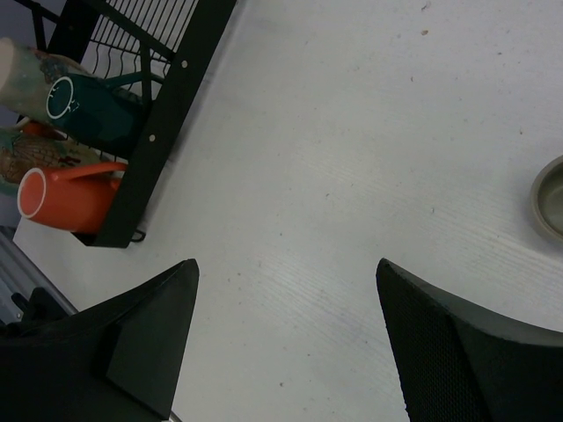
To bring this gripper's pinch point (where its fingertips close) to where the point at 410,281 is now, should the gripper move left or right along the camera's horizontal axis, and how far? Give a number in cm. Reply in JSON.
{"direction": "right", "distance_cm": 4.0}

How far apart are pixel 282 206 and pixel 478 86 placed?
0.698 ft

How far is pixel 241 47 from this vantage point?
43.2cm

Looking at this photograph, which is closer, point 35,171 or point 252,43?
point 35,171

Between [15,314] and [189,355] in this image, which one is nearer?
[189,355]

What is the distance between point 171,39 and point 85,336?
52.0cm

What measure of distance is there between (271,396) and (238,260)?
0.472ft

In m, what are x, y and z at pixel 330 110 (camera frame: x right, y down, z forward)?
(0.044, -0.111, 0.361)

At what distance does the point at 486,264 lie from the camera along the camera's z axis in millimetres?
277

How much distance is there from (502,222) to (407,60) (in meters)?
0.175

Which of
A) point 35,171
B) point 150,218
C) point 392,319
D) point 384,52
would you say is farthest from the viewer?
point 150,218

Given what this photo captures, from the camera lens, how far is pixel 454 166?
0.298 meters

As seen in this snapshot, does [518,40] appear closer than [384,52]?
Yes

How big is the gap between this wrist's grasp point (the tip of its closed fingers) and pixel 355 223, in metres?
0.195

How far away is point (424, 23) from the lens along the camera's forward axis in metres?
0.328

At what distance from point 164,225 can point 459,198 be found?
0.348 meters

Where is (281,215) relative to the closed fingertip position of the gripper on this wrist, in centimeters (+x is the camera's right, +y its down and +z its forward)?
(-0.6, -1.8, 22.2)

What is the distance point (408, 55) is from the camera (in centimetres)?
33.0

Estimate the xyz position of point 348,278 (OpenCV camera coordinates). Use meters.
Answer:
(0.057, 0.059, 0.328)

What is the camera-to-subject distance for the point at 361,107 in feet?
1.135

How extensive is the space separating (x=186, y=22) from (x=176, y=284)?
47.7 centimetres

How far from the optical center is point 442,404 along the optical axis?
83 mm

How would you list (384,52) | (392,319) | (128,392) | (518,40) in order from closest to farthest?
1. (128,392)
2. (392,319)
3. (518,40)
4. (384,52)

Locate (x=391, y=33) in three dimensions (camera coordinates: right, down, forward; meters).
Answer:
(0.103, -0.182, 0.341)

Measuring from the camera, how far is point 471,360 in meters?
0.070

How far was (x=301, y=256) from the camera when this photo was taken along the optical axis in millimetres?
354

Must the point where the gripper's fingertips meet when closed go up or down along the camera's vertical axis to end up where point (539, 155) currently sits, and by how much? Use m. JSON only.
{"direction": "up", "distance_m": 0.066}
